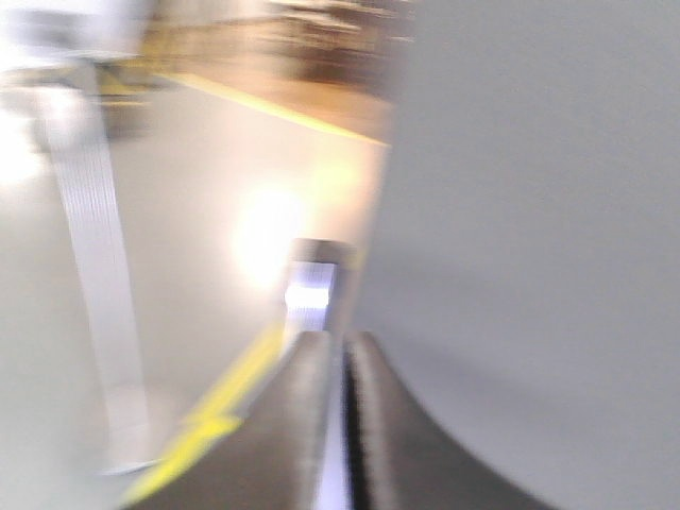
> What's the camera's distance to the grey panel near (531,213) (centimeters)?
31.6 centimeters.
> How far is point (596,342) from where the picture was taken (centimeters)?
Its depth is about 33.4 centimeters.
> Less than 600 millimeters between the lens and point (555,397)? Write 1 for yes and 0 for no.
1
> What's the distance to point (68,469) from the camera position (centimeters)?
124.2 centimeters.
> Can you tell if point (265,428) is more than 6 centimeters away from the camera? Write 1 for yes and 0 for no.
1
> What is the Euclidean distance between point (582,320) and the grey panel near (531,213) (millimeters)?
It comes to 77 millimeters.
